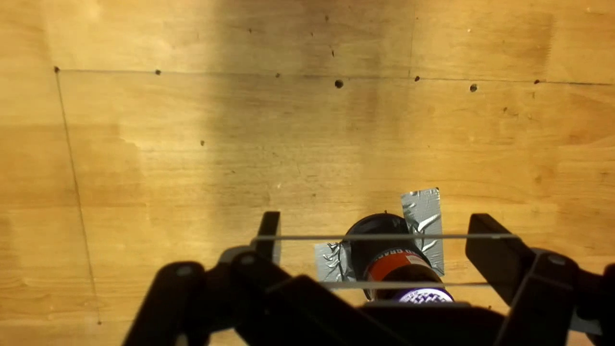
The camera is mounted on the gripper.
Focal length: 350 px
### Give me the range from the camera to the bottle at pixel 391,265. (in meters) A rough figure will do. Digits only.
0.35

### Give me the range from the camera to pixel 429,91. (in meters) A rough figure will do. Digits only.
0.41

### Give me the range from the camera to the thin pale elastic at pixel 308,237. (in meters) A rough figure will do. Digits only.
0.44

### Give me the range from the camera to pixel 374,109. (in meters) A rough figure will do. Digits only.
0.41

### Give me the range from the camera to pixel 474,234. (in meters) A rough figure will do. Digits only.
0.15

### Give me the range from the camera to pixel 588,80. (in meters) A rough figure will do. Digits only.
0.42

